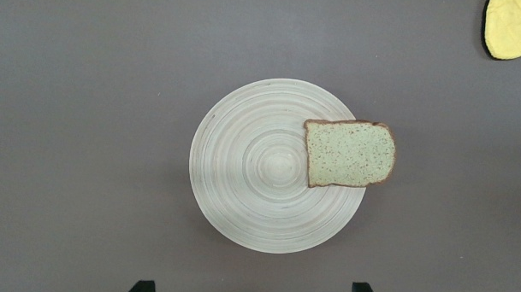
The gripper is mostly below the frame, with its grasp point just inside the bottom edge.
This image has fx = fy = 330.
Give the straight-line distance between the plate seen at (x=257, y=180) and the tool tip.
The distance from the fingertips to the plate seen at (x=257, y=180) is 16.6 in.
